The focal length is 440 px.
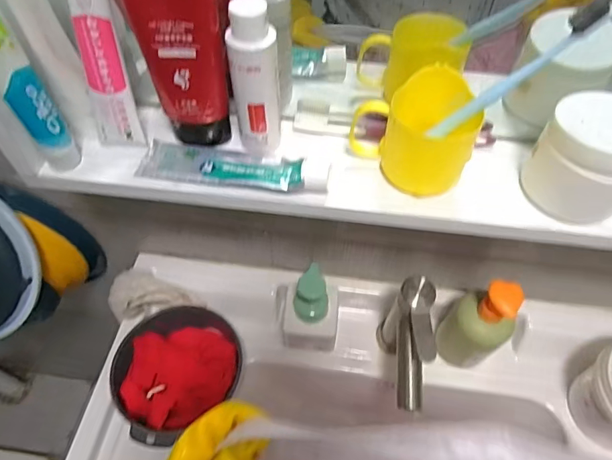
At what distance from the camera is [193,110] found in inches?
14.34

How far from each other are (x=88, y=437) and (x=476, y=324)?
513mm

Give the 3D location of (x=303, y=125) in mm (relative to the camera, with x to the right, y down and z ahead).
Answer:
(-2, -98, 414)

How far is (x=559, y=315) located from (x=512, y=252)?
113 mm

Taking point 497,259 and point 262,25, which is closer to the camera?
point 262,25

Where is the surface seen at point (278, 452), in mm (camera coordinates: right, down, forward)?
(-20, 166, 335)

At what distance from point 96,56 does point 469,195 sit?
331mm

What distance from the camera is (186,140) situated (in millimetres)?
409

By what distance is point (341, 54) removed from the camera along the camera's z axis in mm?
456

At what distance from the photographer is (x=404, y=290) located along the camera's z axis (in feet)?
1.73

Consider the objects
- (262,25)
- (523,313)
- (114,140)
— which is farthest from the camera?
(523,313)

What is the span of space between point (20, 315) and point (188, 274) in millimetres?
228

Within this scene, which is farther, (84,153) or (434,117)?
(84,153)

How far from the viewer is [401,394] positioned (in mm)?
520

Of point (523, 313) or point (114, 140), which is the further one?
point (523, 313)

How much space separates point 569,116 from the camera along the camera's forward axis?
1.066 feet

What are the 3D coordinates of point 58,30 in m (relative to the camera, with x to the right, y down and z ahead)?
(-0.201, -0.162, 0.356)

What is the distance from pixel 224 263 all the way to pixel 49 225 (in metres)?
0.27

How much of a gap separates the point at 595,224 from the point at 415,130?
174 mm

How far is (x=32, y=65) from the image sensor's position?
0.33 m

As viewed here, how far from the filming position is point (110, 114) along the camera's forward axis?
0.38 m

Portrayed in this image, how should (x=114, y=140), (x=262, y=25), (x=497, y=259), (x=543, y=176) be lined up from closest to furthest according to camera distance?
(x=262, y=25)
(x=543, y=176)
(x=114, y=140)
(x=497, y=259)

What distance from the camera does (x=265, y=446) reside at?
32.8cm
